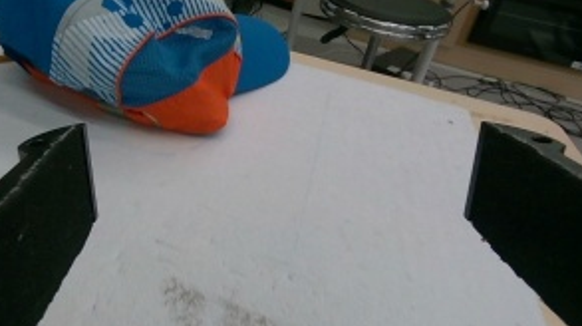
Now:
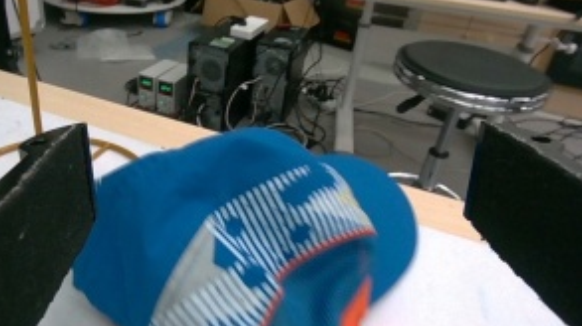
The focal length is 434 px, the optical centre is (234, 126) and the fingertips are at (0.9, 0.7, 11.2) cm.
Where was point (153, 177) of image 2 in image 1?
out of view
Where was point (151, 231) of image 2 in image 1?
out of view
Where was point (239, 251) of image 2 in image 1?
[124, 6]
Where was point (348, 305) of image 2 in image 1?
[211, 63]
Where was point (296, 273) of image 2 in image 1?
[171, 37]
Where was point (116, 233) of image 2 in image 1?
out of view
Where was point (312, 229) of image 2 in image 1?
[184, 6]
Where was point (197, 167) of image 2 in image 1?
out of view
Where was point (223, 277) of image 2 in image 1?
[109, 15]
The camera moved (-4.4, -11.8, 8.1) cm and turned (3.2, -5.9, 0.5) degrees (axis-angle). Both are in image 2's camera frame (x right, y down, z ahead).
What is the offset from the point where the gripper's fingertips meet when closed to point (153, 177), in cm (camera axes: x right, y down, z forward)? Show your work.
In image 1: out of view, so can't triangulate
Depth ≈ 20.6 cm
Right of the camera = (x − centre x) × depth / focal length = (153 − 234) × 20.6 / 434 = -3.8 cm
Down from the camera = (y − centre y) × depth / focal length = (177 − 126) × 20.6 / 434 = 2.4 cm
From the fingertips = (right, down, depth) − fingertips = (-3.8, 2.4, 20.6) − (0.9, 0.7, 11.2) = (-4.7, 1.7, 9.4) cm
Between the fingers? no
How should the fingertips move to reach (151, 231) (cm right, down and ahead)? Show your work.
In image 1: out of view, so can't triangulate
Depth ≈ 19.3 cm
Right of the camera = (x − centre x) × depth / focal length = (151 − 234) × 19.3 / 434 = -3.7 cm
Down from the camera = (y − centre y) × depth / focal length = (231 − 126) × 19.3 / 434 = 4.7 cm
From the fingertips = (right, down, depth) − fingertips = (-3.7, 4.7, 19.3) − (0.9, 0.7, 11.2) = (-4.6, 4.0, 8.1) cm
Between the fingers? no
